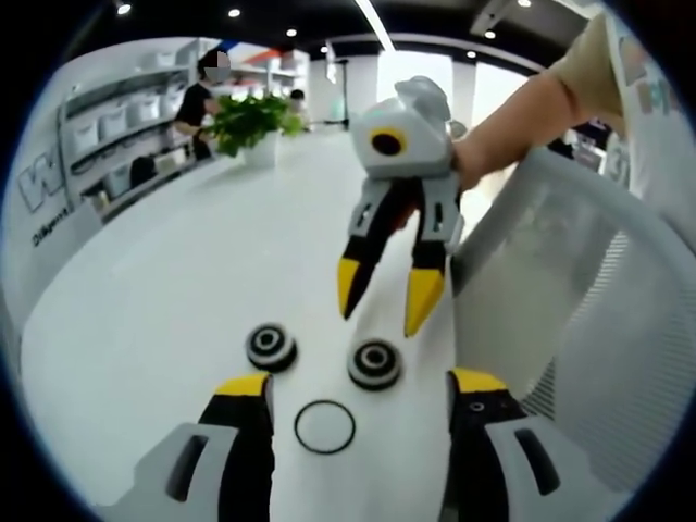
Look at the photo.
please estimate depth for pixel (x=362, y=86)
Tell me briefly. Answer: I'd say 377.1 cm.
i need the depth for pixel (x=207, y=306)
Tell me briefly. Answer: 22.5 cm from the camera.
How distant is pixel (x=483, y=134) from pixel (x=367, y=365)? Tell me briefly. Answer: Close to 27.2 cm.
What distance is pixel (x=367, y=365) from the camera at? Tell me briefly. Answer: It's 15.8 cm away.
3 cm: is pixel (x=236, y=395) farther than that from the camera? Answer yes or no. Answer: Yes
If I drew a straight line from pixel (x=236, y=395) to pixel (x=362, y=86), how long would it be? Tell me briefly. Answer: Looks like 534.8 cm.
